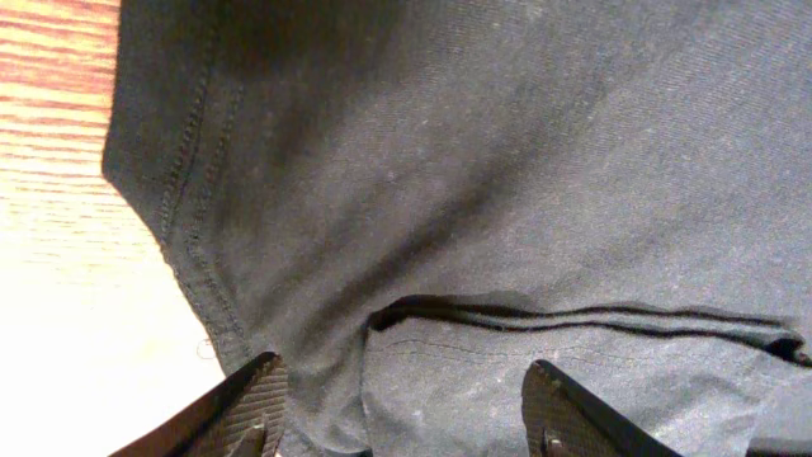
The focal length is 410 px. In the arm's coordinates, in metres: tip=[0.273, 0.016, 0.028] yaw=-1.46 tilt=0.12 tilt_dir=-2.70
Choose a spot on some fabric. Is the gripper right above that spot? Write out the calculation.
Fabric: pixel (517, 159)
Going straight down, the gripper lands at: (400, 267)
Gap right in the picture ~ 0.032 m
Gap up in the picture ~ 0.037 m
Picture right, in the arm's axes = (cos(yaw), sin(yaw)) = (cos(-1.46), sin(-1.46)) = (0.111, -0.994)
Picture up, in the arm's axes = (-sin(yaw), cos(yaw)) = (0.994, 0.111)
Move = gap right * picture right + gap up * picture up = 0.032 * (0.111, -0.994) + 0.037 * (0.994, 0.111) = (0.040, -0.028) m
Target = tip + move = (0.273, 0.016) + (0.040, -0.028) = (0.313, -0.012) m
Distance to move = sqrt(0.040**2 + (-0.028)**2) = 0.049 m
Lined up (within 0.02 m)? 0.049 >= 0.02, so no
